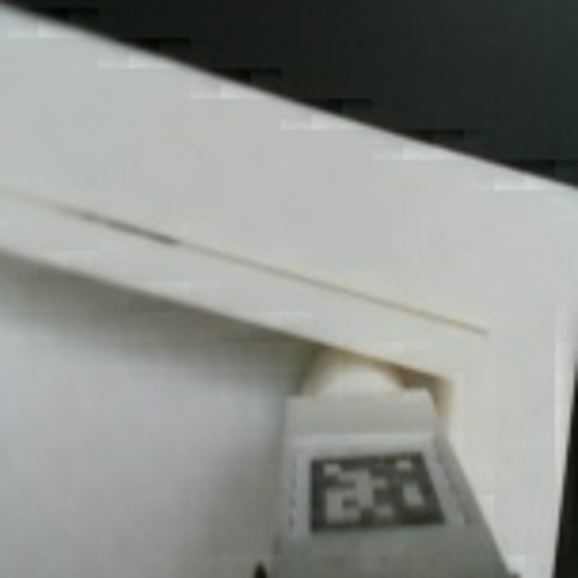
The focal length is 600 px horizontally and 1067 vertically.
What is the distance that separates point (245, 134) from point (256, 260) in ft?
0.049

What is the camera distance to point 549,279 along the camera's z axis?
0.125 m

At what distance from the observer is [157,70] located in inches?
5.01

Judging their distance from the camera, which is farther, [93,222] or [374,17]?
[374,17]

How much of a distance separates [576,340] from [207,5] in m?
0.099

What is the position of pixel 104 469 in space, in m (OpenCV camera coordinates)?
(-0.047, 0.026, 0.161)

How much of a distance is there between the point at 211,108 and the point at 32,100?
3.6 cm

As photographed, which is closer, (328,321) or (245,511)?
(328,321)

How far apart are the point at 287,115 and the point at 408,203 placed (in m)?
0.028

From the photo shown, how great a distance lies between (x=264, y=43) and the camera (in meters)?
0.154

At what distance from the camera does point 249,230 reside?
12.9 centimetres

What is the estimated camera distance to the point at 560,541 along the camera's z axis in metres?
0.158

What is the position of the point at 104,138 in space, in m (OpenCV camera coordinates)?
(-0.038, -0.017, 0.129)

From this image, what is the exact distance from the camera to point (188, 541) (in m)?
0.161

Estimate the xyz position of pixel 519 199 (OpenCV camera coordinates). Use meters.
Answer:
(0.049, -0.011, 0.125)

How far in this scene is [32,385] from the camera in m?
0.161

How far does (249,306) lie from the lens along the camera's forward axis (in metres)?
0.130

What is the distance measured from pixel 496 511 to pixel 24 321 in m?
0.118

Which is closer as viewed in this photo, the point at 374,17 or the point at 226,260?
the point at 226,260

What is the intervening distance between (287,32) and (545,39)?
0.066 metres

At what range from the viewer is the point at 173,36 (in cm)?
15.5
